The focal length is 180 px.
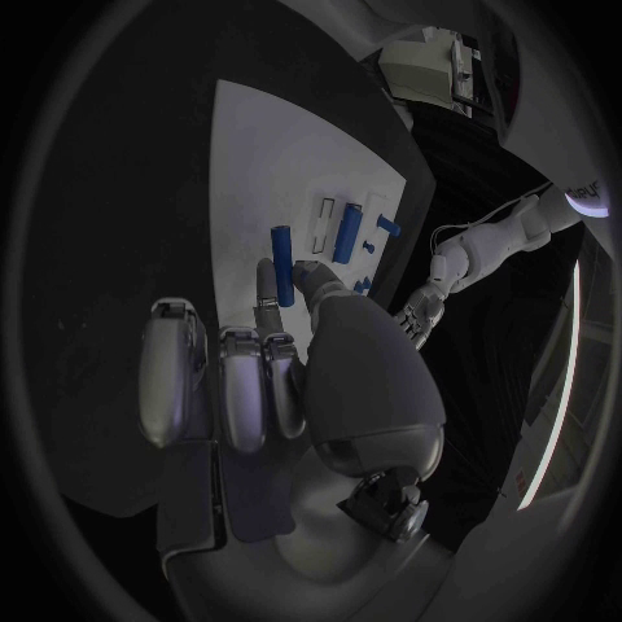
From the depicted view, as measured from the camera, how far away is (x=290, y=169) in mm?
146

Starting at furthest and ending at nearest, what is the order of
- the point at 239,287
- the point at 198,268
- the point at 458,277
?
the point at 458,277, the point at 239,287, the point at 198,268

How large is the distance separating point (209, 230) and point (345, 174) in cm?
17.0

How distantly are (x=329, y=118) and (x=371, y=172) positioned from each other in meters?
0.113

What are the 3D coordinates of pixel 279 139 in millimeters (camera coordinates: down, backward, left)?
(-119, -124, 24)

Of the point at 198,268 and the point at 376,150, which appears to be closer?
the point at 198,268

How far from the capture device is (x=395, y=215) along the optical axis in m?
0.359

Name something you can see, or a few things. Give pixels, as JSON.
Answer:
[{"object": "blue peg", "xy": [280, 263]}]

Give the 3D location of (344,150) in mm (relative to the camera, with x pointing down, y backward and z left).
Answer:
(-154, -175, -45)

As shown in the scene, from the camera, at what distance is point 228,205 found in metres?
0.124

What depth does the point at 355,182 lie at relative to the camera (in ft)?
0.703

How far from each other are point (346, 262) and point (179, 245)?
0.198m

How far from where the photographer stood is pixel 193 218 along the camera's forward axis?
0.112 m

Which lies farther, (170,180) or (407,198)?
(407,198)

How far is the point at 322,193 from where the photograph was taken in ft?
0.609

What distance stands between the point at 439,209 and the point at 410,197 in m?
0.962

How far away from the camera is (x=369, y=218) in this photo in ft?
0.900

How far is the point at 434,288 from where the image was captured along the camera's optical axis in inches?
15.00
